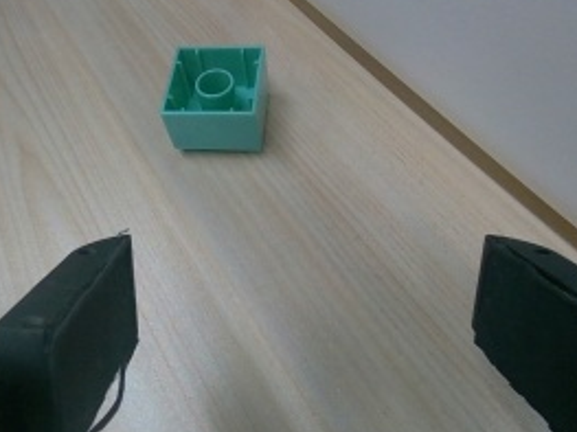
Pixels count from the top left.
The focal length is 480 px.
Question: From the camera's viewpoint, is the spot at [303, 178] closer in than the spot at [428, 7]? (yes/no)
Answer: no

Question: Need depth of the spot at [376, 99] from the camera.
Answer: about 7.2 inches

Question: Between the spot at [459, 411] and the spot at [523, 233], which is at greater depth?
Answer: the spot at [523, 233]

Question: Give me the range from the camera to the spot at [273, 255].
Answer: about 5.9 inches

